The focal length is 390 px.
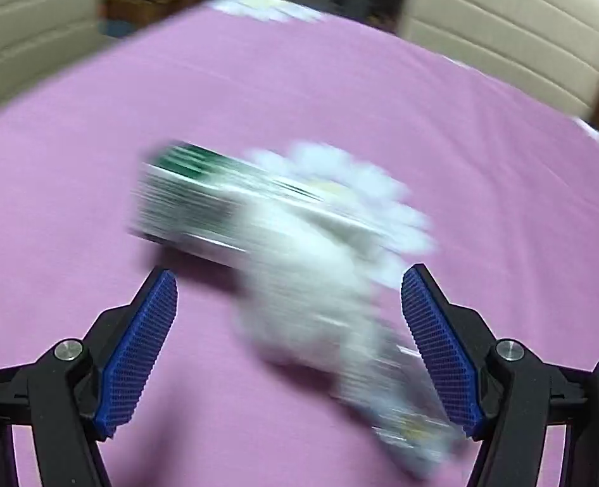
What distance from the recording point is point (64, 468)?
4.7 cm

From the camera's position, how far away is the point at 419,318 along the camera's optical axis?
0.339 ft

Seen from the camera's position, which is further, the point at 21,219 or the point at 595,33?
the point at 595,33

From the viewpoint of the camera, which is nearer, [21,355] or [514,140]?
[21,355]

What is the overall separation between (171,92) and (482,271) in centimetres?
25.6

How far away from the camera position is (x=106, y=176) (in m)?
0.207

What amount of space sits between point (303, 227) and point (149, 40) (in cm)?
30.6

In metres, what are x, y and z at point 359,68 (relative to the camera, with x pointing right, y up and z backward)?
(0.063, 0.179, -0.371)

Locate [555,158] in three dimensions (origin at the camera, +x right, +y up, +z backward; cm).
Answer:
(27.8, 8.0, -35.0)

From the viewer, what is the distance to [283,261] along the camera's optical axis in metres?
0.138

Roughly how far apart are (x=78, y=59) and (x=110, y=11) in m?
1.780

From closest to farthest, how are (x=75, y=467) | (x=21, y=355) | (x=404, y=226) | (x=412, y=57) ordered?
(x=75, y=467) → (x=21, y=355) → (x=404, y=226) → (x=412, y=57)

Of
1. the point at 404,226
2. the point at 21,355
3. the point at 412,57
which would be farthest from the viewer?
the point at 412,57

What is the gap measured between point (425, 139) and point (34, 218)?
291mm

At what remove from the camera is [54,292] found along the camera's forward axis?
0.155 metres

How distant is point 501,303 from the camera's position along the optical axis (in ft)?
0.684

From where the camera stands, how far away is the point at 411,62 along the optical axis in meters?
0.415

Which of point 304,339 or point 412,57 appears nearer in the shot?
point 304,339

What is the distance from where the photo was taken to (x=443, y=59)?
0.454 metres

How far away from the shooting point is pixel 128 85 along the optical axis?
0.271m

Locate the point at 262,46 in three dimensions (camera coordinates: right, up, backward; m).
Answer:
(-0.037, 0.197, -0.358)

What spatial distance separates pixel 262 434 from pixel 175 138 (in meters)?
0.187

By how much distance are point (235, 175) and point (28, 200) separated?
0.404 ft
